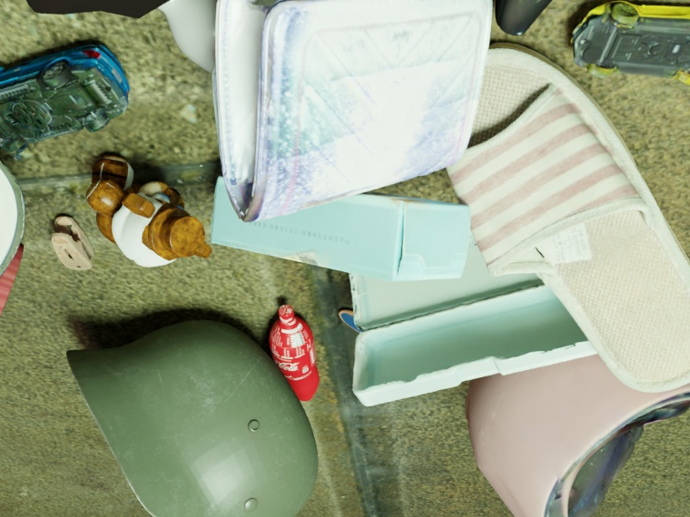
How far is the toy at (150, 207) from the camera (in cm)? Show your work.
Opposite edges: (99, 158), (204, 258)
True span ≈ 10.3 cm
Span in the image = sqrt((204 - 99)^2 + (258 - 158)^2) = 145 px
Focal length ≈ 830 px
Distance = focal length * true span / span in the image = 830 * 10.3 / 145 = 59.0 cm
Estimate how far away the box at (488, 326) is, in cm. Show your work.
Opposite edges: (352, 388), (583, 334)
True span ≈ 18.7 cm
Span in the image = sqrt((583 - 352)^2 + (388 - 334)^2) = 237 px
Distance = focal length * true span / span in the image = 830 * 18.7 / 237 = 65.5 cm
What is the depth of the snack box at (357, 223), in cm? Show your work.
Opposite edges: (211, 220), (471, 246)
True span ≈ 17.7 cm
Span in the image = sqrt((471 - 211)^2 + (246 - 220)^2) = 261 px
Distance = focal length * true span / span in the image = 830 * 17.7 / 261 = 56.3 cm
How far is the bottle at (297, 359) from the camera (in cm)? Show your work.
Opposite edges: (285, 304), (299, 400)
True span ≈ 9.3 cm
Span in the image = sqrt((299 - 285)^2 + (400 - 304)^2) = 97 px
Distance = focal length * true span / span in the image = 830 * 9.3 / 97 = 79.6 cm
